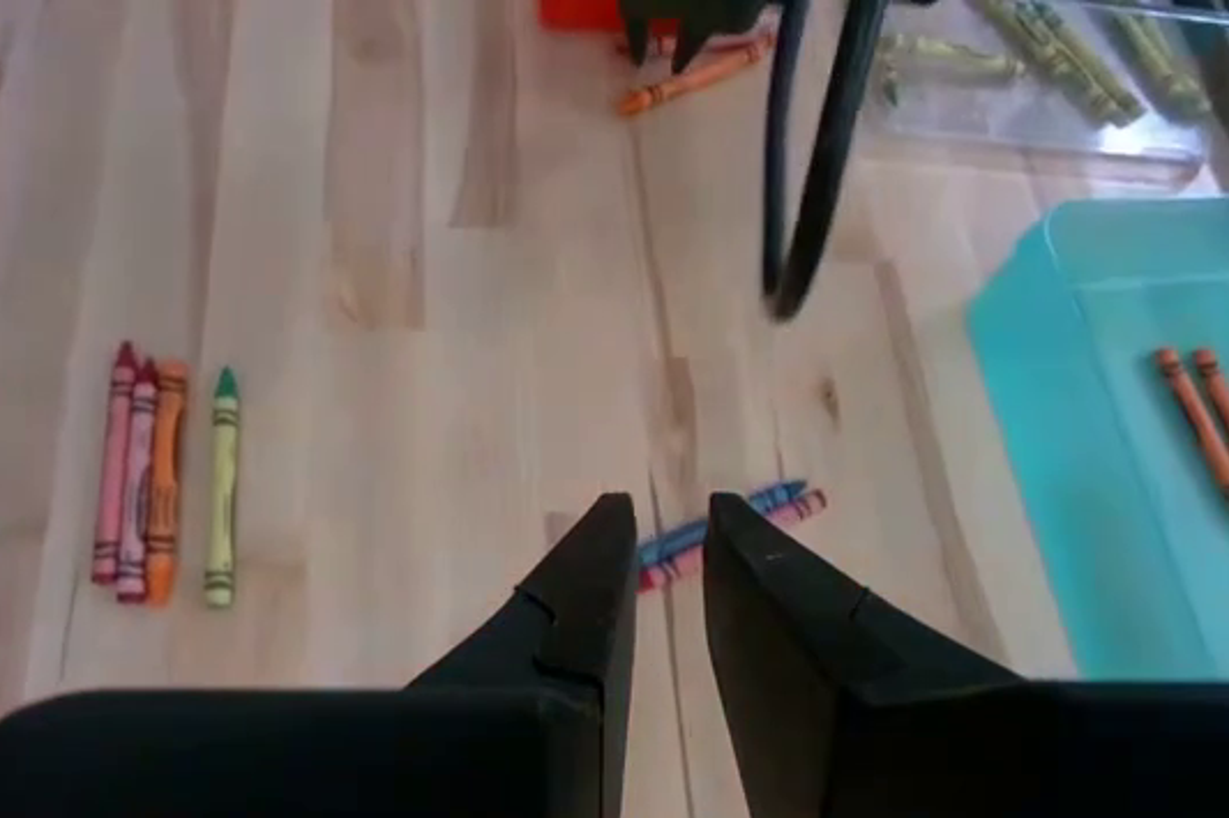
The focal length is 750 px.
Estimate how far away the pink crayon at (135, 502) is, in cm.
27.7
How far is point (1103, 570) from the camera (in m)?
0.283
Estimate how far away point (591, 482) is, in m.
0.299
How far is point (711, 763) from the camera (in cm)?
27.1
